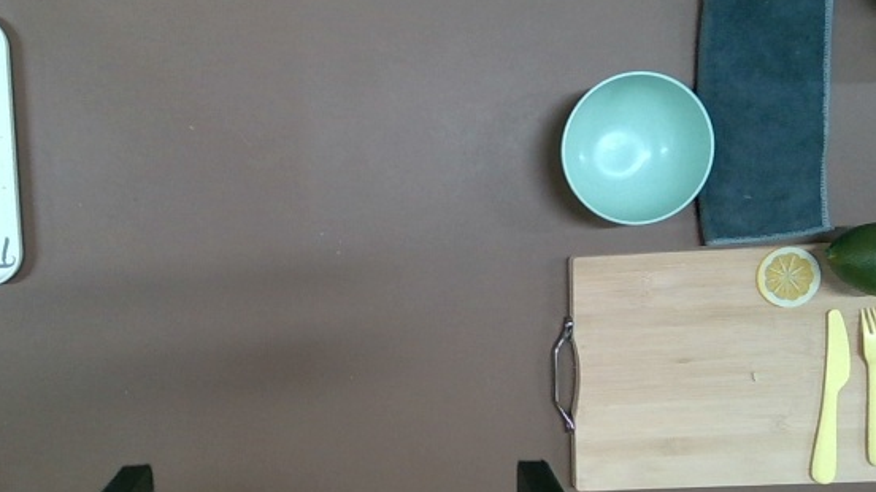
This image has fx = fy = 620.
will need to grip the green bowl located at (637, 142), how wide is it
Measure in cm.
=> I'd put it at 12.9 centimetres.
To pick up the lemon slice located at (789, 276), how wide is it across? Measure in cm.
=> Around 5.8 centimetres, I'd say.
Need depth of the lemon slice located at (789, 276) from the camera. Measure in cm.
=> 57.9 centimetres.
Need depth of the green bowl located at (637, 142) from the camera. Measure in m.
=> Looks like 0.574 metres.
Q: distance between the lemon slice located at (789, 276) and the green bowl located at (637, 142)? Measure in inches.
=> They're about 7.7 inches apart.
